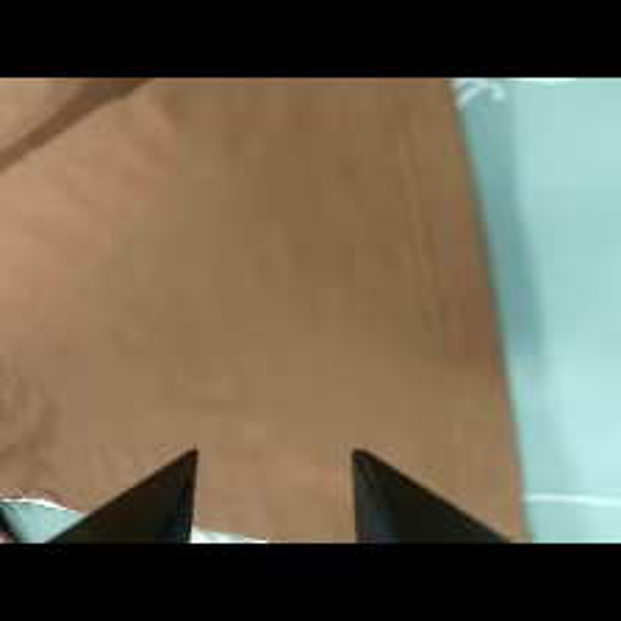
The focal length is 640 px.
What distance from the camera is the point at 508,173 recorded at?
0.17 meters

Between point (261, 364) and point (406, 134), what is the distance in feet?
0.32

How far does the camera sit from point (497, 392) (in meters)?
0.19

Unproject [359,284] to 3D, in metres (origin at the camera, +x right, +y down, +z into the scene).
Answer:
(0.029, -0.020, 0.205)

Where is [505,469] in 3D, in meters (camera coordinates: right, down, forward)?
(0.073, 0.039, 0.196)

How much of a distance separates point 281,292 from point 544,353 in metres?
0.09

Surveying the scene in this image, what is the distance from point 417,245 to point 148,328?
0.12 m

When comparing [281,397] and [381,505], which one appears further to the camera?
[281,397]

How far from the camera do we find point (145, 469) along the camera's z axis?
31.0cm

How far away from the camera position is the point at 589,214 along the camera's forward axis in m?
0.16

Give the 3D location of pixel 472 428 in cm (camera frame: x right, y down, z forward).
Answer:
(6.3, 2.6, 19.8)

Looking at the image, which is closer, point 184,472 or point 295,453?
point 184,472

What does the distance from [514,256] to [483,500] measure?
0.08 m

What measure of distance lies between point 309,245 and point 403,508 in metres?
0.10

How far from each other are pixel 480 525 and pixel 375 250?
9.1 centimetres

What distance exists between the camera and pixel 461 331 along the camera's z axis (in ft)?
0.62

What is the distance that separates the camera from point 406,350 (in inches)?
8.01

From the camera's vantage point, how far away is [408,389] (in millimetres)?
208

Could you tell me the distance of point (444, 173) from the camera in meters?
0.18

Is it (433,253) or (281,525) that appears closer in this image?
(433,253)

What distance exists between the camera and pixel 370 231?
197 millimetres
